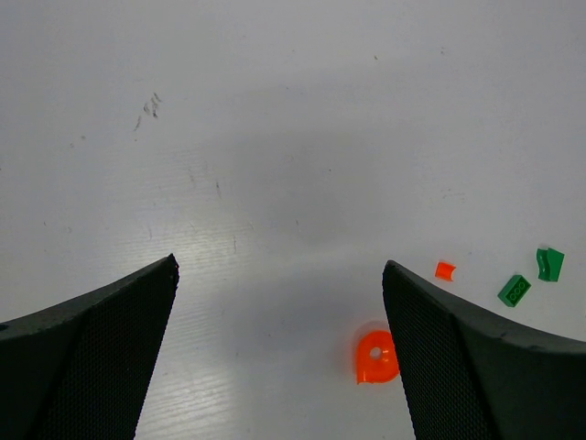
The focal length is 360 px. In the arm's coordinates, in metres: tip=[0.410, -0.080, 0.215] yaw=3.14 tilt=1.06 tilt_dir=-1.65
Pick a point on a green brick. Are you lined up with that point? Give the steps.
Green brick: at (517, 286)
Where the gripper would land, going straight down: (260, 277)
Error right in the picture ~ 0.268 m
Error up in the picture ~ -0.007 m
Picture right, in the arm's axes = (cos(yaw), sin(yaw)) = (cos(3.14), sin(3.14)) = (-1.000, 0.002)
Picture up, in the arm's axes = (-sin(yaw), cos(yaw)) = (-0.002, -1.000)
Move = error right * picture right + error up * picture up = 0.268 * (-1.000, 0.002) + (-0.007) * (-0.002, -1.000) = (-0.268, 0.008) m
Goal = tip + move = (0.410, -0.080) + (-0.268, 0.008) = (0.142, -0.072) m
Length of the move = sqrt((-0.268)**2 + 0.008**2) = 0.268 m
Lined up (within 0.02 m)? 0.268 >= 0.02, so no
